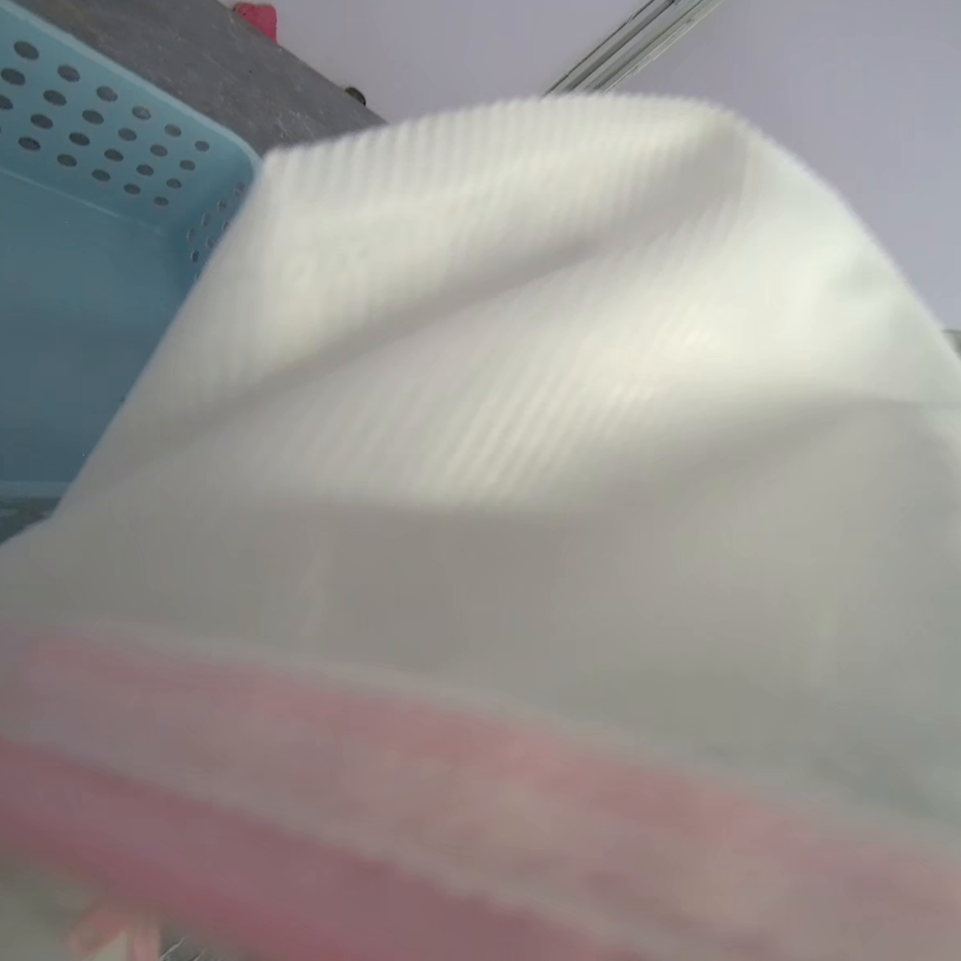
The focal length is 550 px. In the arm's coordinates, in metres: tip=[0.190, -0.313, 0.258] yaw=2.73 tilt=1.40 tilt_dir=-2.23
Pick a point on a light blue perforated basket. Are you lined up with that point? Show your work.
Light blue perforated basket: at (6, 200)
Spot straight below the gripper: (2, 926)
Error right in the image ≈ -0.160 m
Error up in the image ≈ 0.254 m
Image right, in the arm's axes = (cos(yaw), sin(yaw)) = (cos(2.73), sin(2.73)) = (-0.916, 0.400)
Image up, in the arm's axes = (-sin(yaw), cos(yaw)) = (-0.400, -0.916)
Move = error right * image right + error up * image up = -0.160 * (-0.916, 0.400) + 0.254 * (-0.400, -0.916) = (0.045, -0.297) m
Target = tip + move = (0.190, -0.313) + (0.045, -0.297) = (0.235, -0.610) m
Distance to move = sqrt(0.045^2 + (-0.297)^2) = 0.300 m
Lined up (within 0.02 m)? 0.300 >= 0.02, so no
